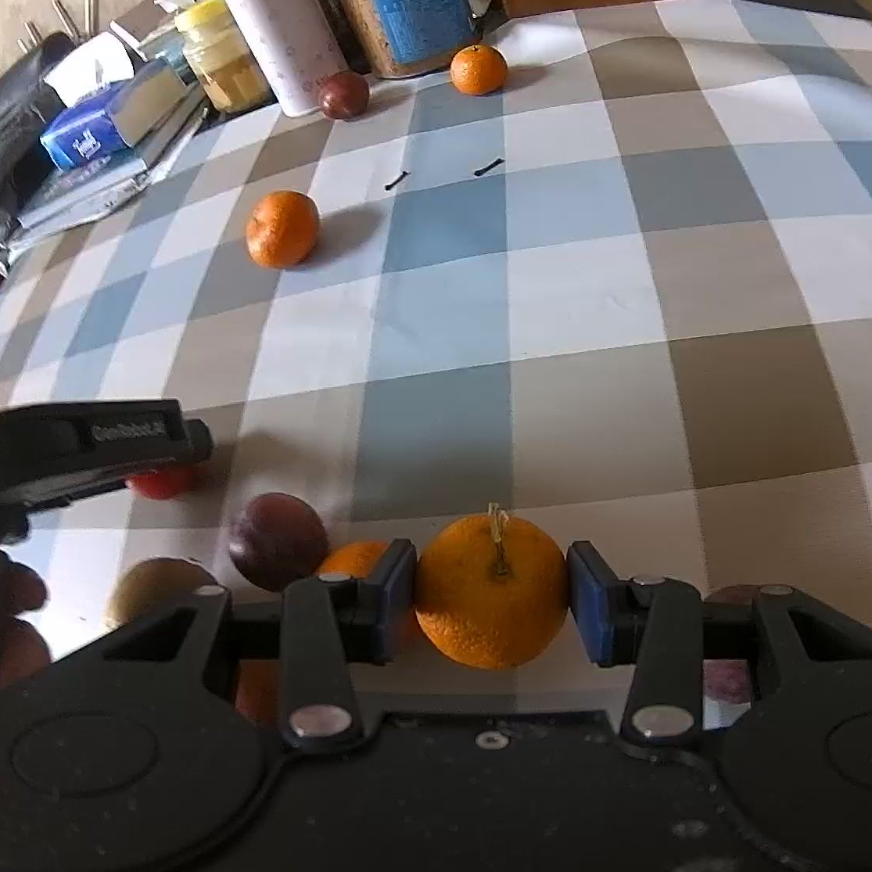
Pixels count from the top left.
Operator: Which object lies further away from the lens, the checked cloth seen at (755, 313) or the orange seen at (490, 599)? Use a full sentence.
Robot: Seen from the camera, of the checked cloth seen at (755, 313) and the orange seen at (490, 599) the further one is the checked cloth.
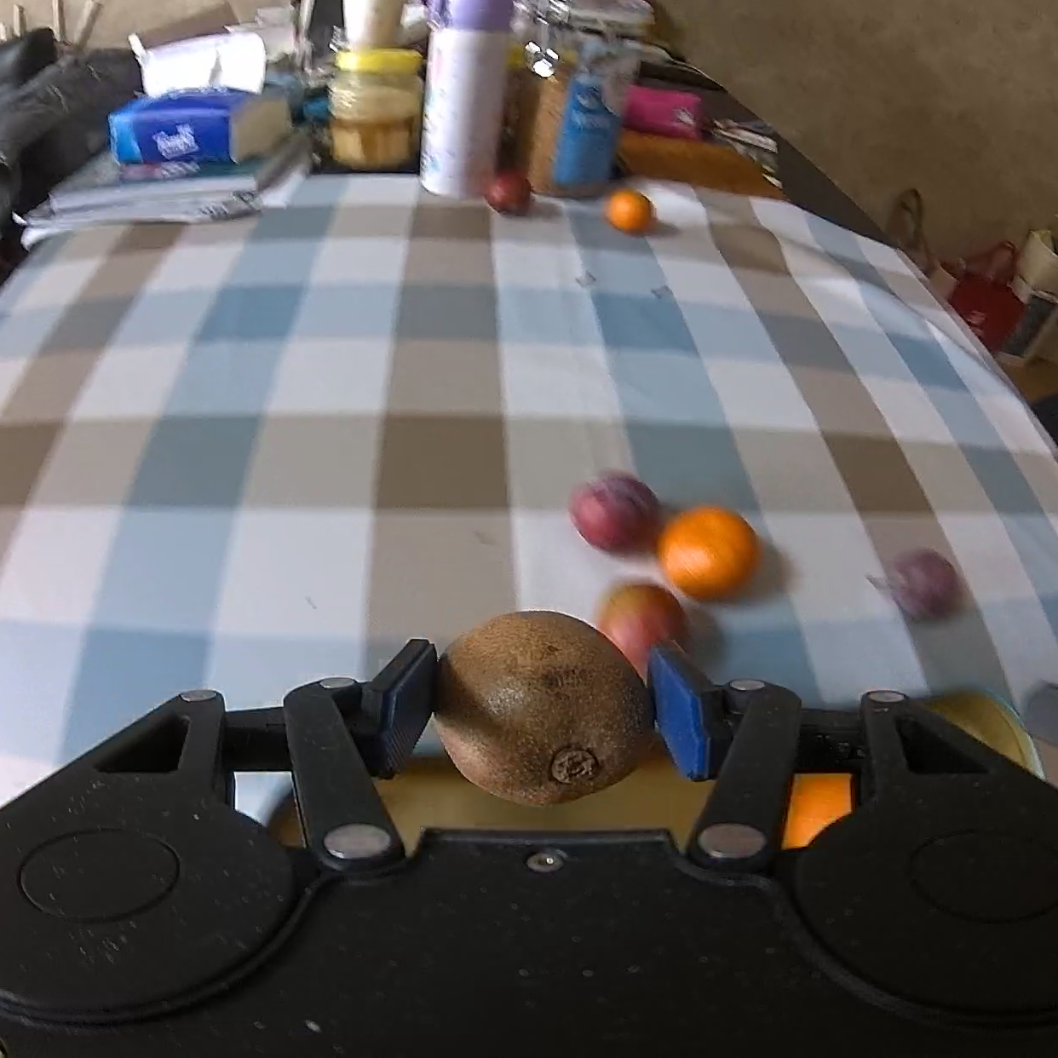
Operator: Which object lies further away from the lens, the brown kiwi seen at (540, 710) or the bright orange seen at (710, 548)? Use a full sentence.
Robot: Seen from the camera, of the brown kiwi seen at (540, 710) and the bright orange seen at (710, 548) the further one is the bright orange.
